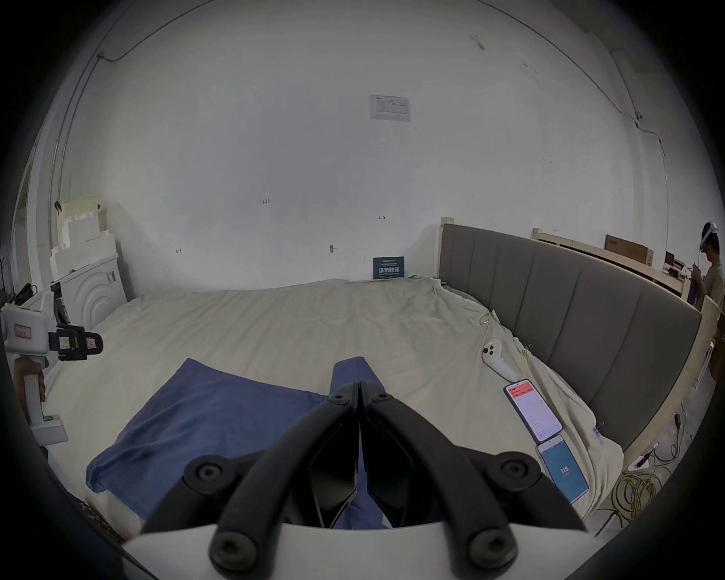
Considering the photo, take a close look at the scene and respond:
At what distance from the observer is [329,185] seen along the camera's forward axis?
1.010 metres

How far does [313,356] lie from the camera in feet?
1.787

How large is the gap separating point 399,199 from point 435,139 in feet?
1.407

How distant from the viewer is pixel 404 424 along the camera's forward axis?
0.066 metres

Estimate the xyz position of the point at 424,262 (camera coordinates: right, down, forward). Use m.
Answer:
(0.357, -0.163, 1.210)

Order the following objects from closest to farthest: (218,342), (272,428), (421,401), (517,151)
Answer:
1. (272,428)
2. (421,401)
3. (218,342)
4. (517,151)

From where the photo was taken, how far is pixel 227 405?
1.192 ft

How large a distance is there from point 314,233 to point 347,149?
0.481 m

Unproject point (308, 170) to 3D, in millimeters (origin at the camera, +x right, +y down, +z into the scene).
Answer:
(-280, -617, 967)

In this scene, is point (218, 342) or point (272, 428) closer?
point (272, 428)

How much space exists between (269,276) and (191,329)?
558 mm

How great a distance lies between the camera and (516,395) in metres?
0.355

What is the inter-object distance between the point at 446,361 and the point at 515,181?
4.440 ft

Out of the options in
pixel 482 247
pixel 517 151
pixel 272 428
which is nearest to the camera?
pixel 272 428

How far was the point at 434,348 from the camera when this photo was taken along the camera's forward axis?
0.547 m

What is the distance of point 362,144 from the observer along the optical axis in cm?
95.0

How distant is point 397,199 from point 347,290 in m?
0.555

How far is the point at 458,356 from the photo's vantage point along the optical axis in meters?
0.504

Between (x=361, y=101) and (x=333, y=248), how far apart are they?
84.1 cm

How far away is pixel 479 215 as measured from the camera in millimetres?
1144

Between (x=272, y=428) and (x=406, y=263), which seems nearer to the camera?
(x=272, y=428)

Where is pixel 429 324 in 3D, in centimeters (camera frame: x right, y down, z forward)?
(21.5, 10.8, 66.2)
